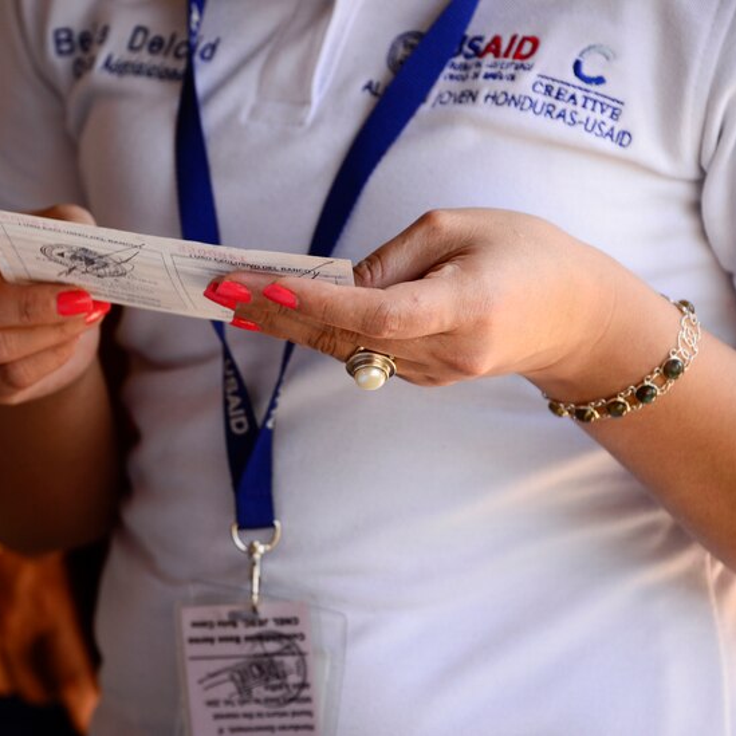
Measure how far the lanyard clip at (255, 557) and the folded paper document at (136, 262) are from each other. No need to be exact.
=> ~166 mm
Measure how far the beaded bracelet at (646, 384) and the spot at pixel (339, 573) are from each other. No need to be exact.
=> ~154 mm
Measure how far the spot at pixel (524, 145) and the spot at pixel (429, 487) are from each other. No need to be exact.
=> ~149 mm
